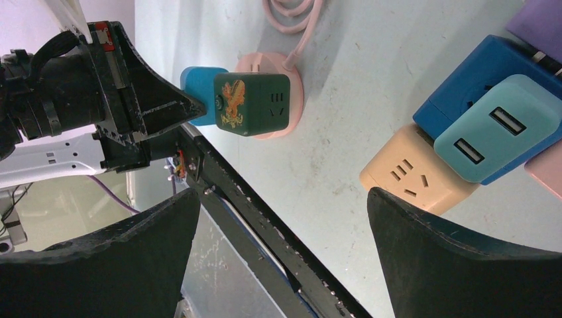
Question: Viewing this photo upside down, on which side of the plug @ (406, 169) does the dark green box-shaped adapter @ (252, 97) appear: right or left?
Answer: right

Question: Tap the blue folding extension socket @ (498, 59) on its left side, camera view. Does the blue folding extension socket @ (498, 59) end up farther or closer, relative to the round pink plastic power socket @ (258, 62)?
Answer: farther

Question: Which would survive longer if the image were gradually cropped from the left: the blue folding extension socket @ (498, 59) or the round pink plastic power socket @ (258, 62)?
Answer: the blue folding extension socket

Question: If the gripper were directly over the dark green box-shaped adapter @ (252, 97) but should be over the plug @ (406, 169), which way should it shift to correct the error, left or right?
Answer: right

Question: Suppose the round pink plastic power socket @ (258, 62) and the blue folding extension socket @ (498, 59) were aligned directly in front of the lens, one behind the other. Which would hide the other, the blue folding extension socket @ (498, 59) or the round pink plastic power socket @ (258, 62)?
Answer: the blue folding extension socket

